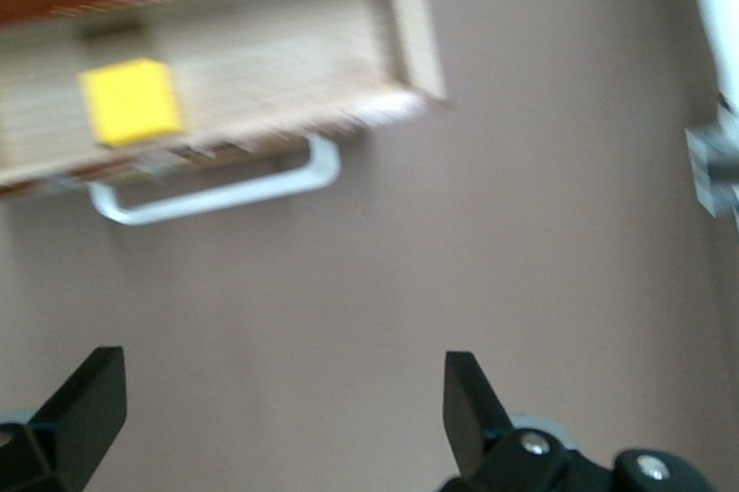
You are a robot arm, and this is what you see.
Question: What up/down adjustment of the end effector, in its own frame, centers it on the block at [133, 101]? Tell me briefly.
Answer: About 7.9 centimeters up.

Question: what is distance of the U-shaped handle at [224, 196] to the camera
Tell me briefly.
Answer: 39.6 centimeters.

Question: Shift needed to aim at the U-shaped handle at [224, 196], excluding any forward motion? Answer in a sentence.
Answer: Shift it 6.0 centimeters left and 1.1 centimeters up.

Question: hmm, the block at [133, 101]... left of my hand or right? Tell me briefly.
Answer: Left, that's it.

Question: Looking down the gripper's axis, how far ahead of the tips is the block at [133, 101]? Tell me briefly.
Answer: Approx. 21.6 centimeters.

